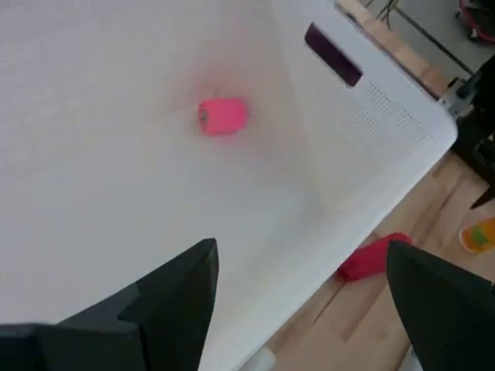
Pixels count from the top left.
Direction check: does moving the basket at column 86, row 183 to the pink roll mean going left or right in the image?

right

For moving the pink roll to the basket at column 86, row 183, state the direction in the image: up or down.

down

Does the pink roll measure narrower than 1 in?

no

